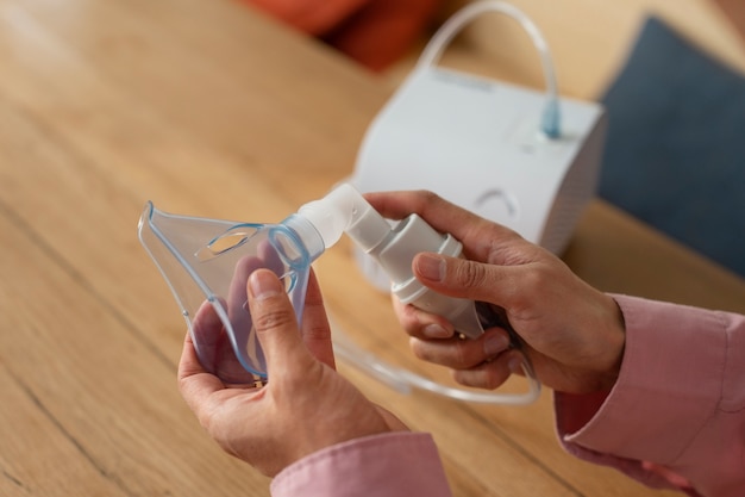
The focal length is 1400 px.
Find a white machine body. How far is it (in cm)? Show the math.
Location: (484, 154)
Edge pixels: (368, 132), (596, 173)
Apparent size = √((596 − 368)² + (173 − 132)²) = 232 px
Actual size ≈ 15.2 cm
Depth = focal length × actual size ÷ apparent size = 1400 × 15.2 ÷ 232 = 91.7 cm
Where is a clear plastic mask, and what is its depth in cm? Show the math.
Location: (221, 281)
Edge pixels: (150, 203), (264, 377)
Apparent size = √((264 − 150)² + (377 − 203)²) = 208 px
Actual size ≈ 10.4 cm
Depth = focal length × actual size ÷ apparent size = 1400 × 10.4 ÷ 208 = 70.0 cm
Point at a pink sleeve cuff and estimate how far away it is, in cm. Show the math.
Location: (659, 383)
Edge pixels: (623, 457), (697, 309)
Apparent size = √((697 − 623)² + (457 − 309)²) = 165 px
Actual size ≈ 9.1 cm
Depth = focal length × actual size ÷ apparent size = 1400 × 9.1 ÷ 165 = 77.2 cm
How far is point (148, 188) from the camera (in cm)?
98.2
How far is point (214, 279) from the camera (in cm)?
69.1
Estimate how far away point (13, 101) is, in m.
1.069
